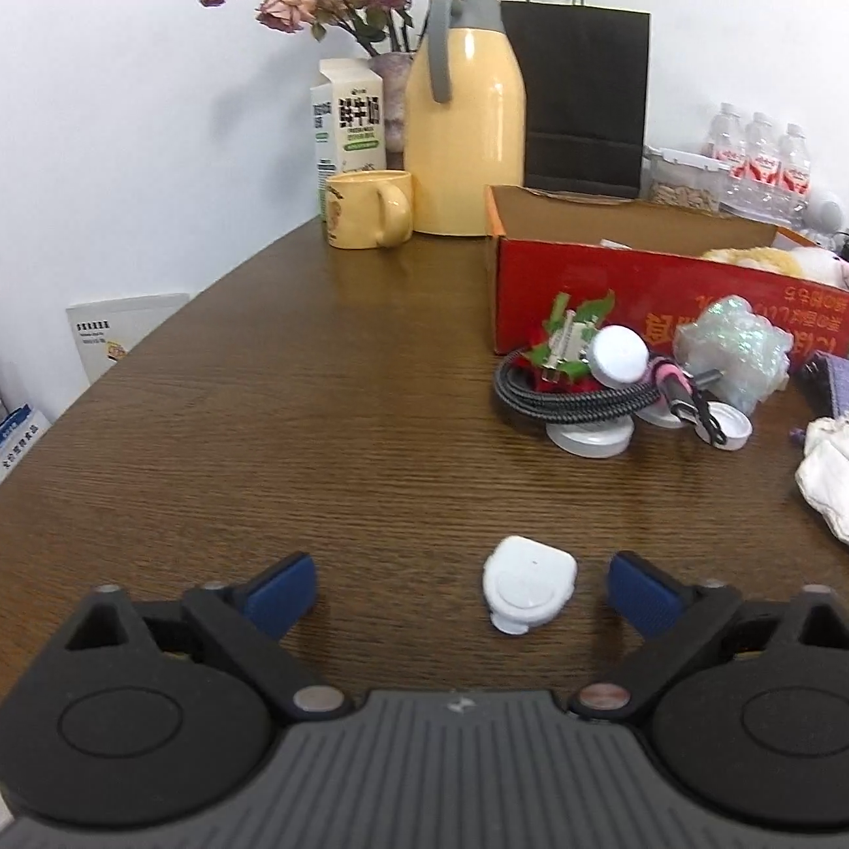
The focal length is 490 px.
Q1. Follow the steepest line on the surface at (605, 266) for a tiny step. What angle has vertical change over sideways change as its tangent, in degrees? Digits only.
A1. 89

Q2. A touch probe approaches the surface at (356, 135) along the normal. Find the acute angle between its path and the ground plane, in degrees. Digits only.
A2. 1

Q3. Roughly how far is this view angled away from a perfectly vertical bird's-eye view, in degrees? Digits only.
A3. 54

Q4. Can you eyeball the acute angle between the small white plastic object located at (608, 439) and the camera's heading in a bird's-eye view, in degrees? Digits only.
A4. 89

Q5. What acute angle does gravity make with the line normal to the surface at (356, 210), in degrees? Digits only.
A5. 89

